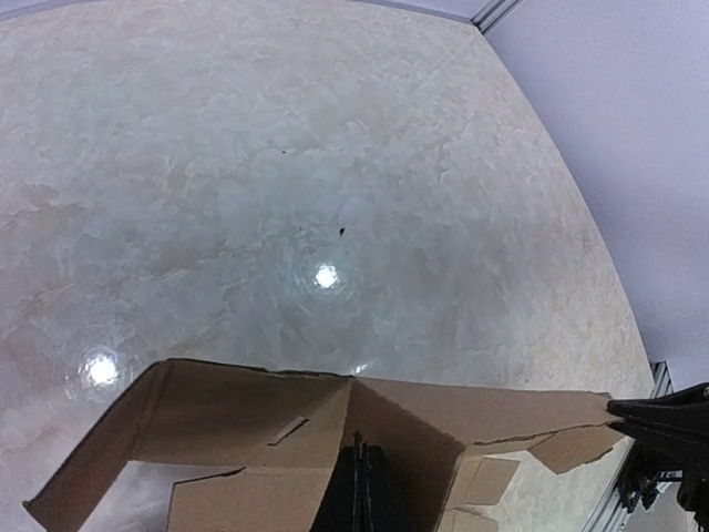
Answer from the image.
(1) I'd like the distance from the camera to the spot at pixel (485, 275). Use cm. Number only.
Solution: 36.2
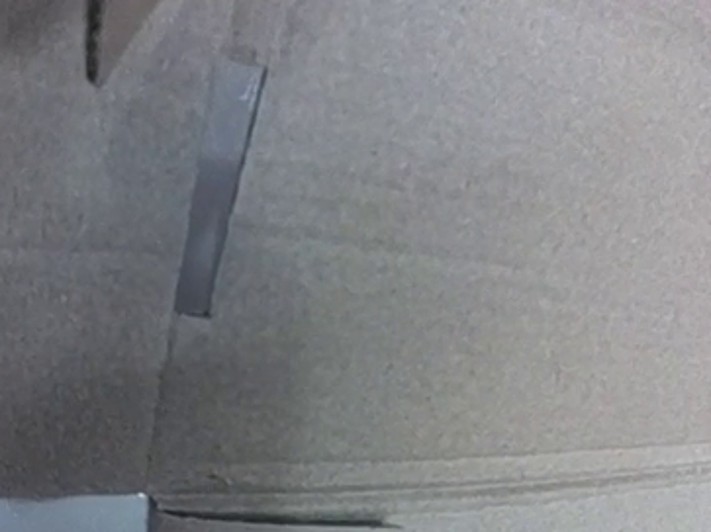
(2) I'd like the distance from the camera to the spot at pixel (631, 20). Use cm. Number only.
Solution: 12.1
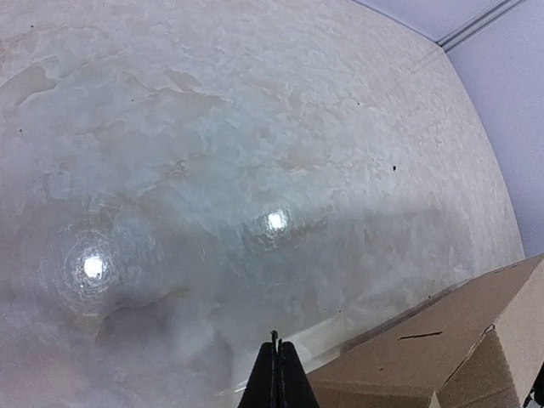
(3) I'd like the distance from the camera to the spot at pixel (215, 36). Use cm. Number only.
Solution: 22.7
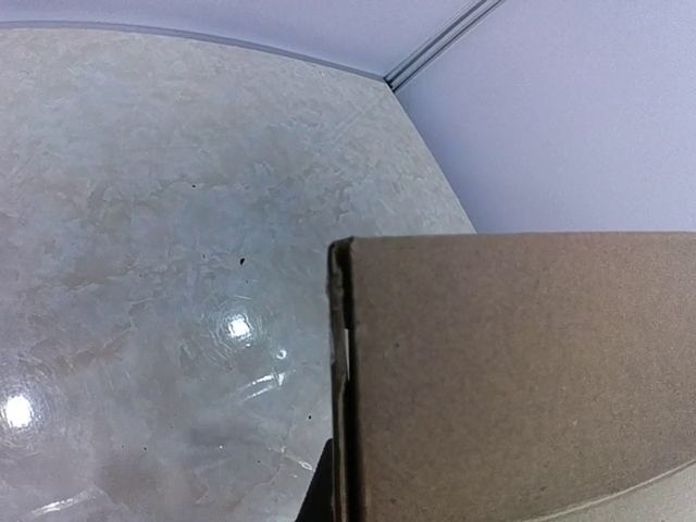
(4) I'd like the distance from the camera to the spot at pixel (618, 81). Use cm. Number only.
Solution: 48.1
